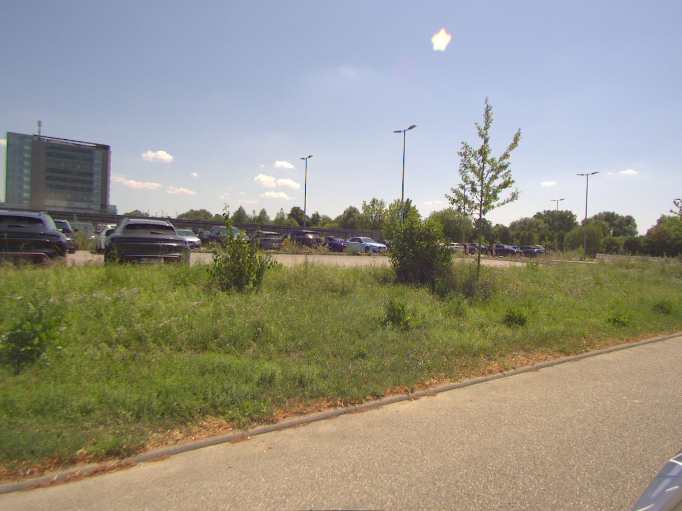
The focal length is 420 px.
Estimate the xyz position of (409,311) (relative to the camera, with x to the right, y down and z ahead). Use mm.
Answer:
(1187, 931, 7335)

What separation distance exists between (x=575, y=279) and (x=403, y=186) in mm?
21815

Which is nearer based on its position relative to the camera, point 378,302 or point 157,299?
point 157,299

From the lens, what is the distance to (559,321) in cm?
772

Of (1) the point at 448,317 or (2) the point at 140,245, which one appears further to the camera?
(2) the point at 140,245

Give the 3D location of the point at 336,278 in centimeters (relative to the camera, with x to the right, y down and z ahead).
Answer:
(-10, 48, 925)

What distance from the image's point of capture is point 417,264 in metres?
10.6

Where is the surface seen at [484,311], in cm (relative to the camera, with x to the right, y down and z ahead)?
(274, 103, 810)

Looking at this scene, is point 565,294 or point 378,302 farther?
point 565,294

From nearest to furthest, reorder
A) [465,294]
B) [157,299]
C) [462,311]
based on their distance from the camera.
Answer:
[157,299]
[462,311]
[465,294]

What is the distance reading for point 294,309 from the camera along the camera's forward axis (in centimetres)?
661

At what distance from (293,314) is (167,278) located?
281cm

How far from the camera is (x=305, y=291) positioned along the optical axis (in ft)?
27.7

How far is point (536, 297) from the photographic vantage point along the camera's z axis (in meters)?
9.21

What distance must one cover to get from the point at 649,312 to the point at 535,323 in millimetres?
3717

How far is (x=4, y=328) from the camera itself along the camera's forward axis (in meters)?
4.42

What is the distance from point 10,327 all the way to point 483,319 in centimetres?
659

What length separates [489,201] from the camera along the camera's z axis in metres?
10.6

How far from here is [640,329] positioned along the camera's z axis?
7.72 m

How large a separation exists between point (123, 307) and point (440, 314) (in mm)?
4967

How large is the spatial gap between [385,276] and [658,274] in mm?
13726

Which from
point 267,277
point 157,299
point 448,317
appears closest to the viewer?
point 157,299

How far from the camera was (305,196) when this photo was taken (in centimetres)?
4867
